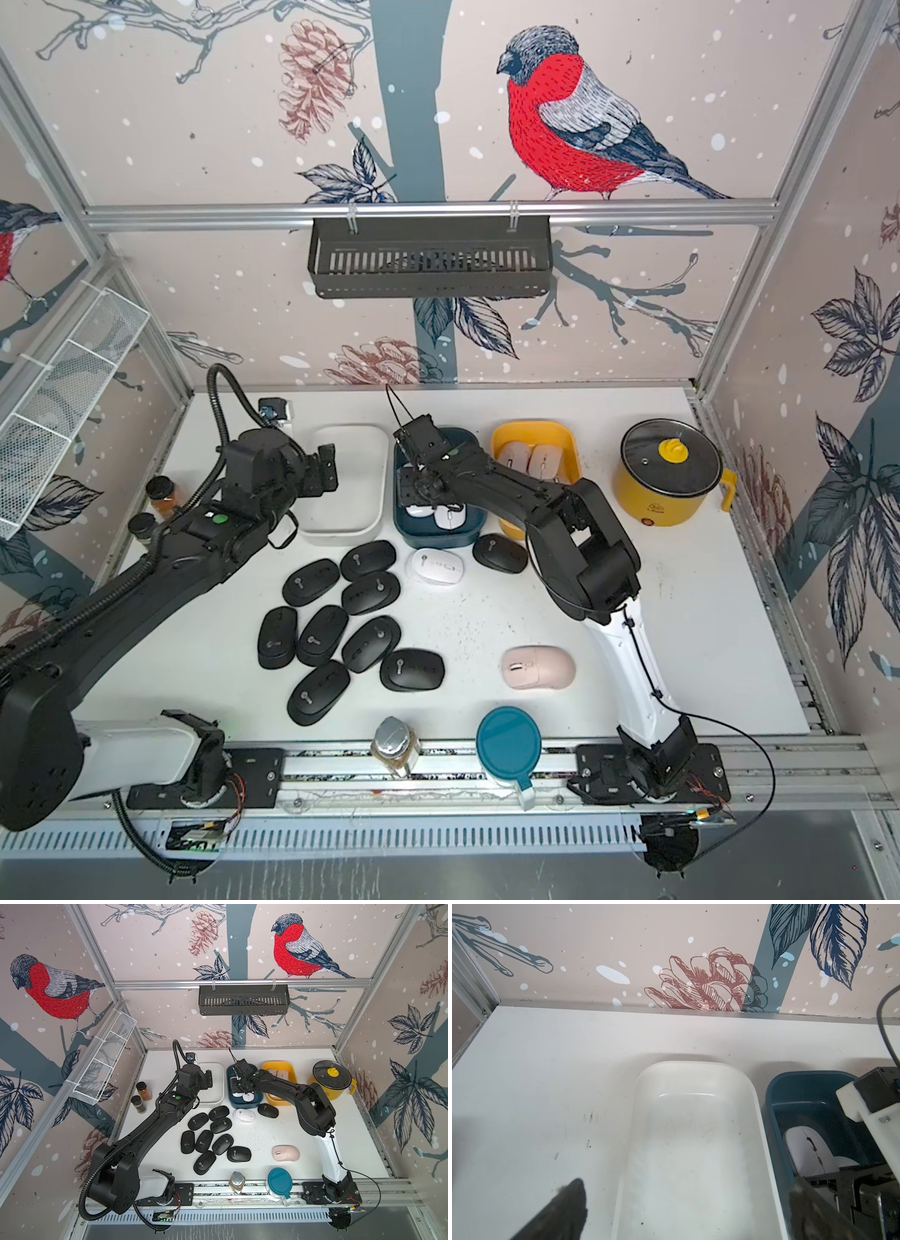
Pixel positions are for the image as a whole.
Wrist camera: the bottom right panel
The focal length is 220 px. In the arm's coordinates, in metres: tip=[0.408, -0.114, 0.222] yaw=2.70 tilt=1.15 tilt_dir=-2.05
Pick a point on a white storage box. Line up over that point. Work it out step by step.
White storage box: pixel (756, 1116)
Where the gripper would land: (670, 1230)
Gap right in the image ≈ 0.100 m
Gap up in the image ≈ 0.105 m
Image right, in the arm's axes = (cos(yaw), sin(yaw)) = (cos(2.70), sin(2.70)) = (-0.904, 0.427)
Image up, in the arm's axes = (-sin(yaw), cos(yaw)) = (-0.427, -0.904)
Move = gap right × image right + gap up × image up = 0.100 × (-0.904, 0.427) + 0.105 × (-0.427, -0.904) = (-0.135, -0.052) m
Goal = tip + move = (0.408, -0.114) + (-0.135, -0.052) = (0.273, -0.166) m
Length of the move = √((-0.135)² + (-0.052)²) = 0.145 m
Already lined up (within 0.02 m)? 0.145 ≥ 0.02, so no
